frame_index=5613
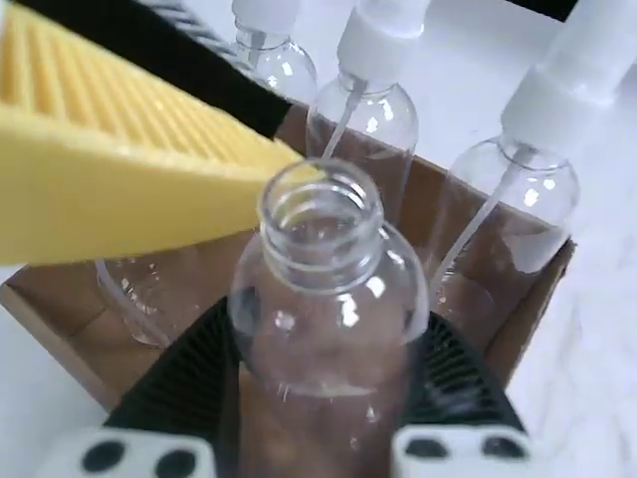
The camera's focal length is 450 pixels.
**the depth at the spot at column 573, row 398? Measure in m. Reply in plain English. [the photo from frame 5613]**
About 0.191 m from the camera.

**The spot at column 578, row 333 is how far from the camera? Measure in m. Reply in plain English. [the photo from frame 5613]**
I'd say 0.210 m.

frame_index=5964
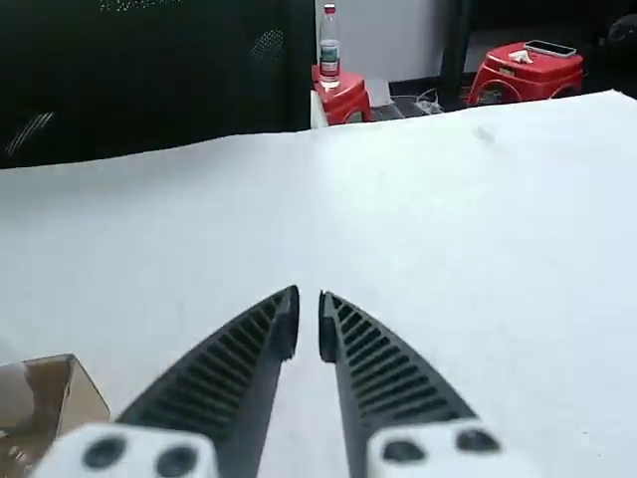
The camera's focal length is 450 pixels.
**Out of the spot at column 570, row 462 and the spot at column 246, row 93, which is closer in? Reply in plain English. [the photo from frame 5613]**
the spot at column 246, row 93

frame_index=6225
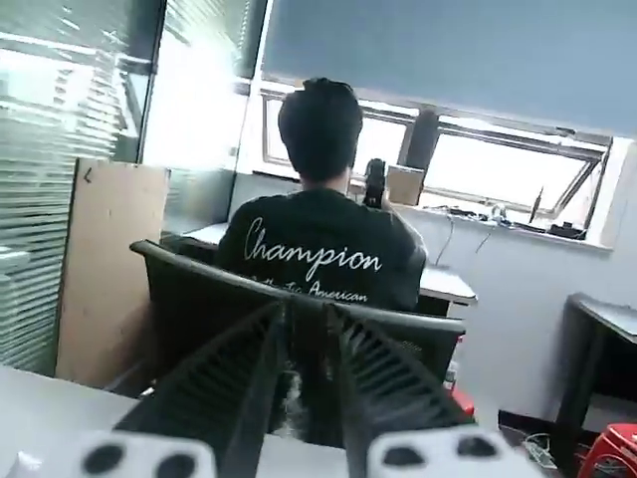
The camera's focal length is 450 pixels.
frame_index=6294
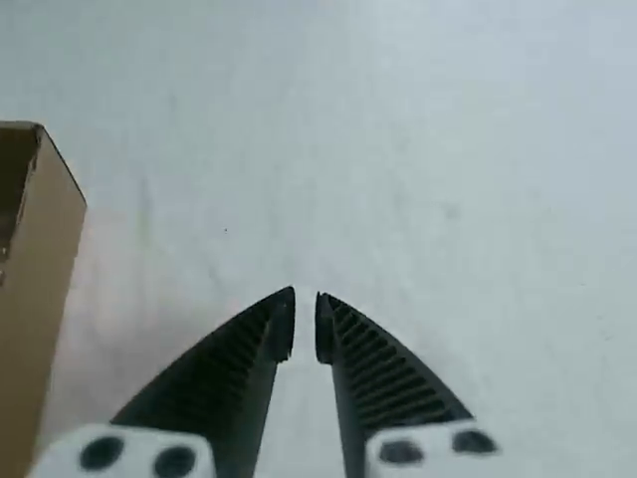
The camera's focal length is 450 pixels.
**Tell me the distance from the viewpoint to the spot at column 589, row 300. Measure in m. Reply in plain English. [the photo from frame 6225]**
It's roughly 2.033 m from the lens.

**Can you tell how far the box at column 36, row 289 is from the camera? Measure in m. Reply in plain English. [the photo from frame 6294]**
Roughly 0.162 m from the viewpoint.

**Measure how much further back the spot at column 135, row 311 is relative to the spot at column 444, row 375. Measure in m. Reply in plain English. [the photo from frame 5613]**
I'd say 0.109 m.

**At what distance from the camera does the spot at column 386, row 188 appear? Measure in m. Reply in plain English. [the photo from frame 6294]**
The camera is 0.233 m from the spot at column 386, row 188.

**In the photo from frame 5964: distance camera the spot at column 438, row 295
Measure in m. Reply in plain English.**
Approximately 0.299 m.

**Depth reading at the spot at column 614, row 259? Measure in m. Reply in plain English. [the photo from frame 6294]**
Close to 0.226 m.

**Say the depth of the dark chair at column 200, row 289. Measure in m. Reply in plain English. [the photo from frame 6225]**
0.574 m.

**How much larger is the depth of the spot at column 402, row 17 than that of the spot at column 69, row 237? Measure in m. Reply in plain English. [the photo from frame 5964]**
It's 1.542 m farther away.

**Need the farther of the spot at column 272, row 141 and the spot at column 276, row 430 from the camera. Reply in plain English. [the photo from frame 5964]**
The spot at column 272, row 141.

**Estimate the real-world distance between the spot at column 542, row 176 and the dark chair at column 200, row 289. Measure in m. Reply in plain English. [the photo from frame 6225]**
About 1.936 m, straight-line.

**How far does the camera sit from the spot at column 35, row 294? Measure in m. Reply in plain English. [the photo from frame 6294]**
Maybe 0.161 m.

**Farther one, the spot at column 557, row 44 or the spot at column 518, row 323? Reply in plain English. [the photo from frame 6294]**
My answer is the spot at column 557, row 44.

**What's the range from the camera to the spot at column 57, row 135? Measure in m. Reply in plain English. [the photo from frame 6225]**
0.976 m, roughly.

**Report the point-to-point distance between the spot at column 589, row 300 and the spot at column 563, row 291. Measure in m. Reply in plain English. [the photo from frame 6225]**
My estimate is 0.112 m.

